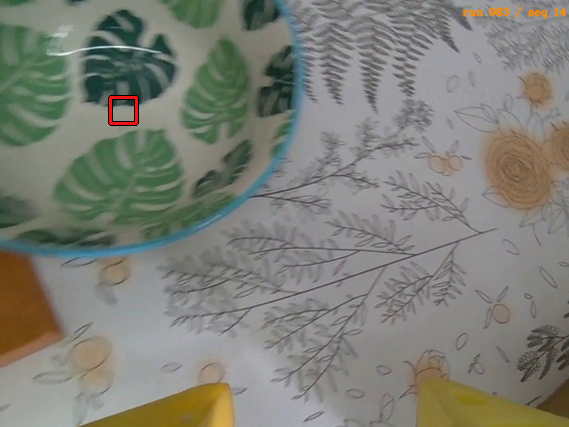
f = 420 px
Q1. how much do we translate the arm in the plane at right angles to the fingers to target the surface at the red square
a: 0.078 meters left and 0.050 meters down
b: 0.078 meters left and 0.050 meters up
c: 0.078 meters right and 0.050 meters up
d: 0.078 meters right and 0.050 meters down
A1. b

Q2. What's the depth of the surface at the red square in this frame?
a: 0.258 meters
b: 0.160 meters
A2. b

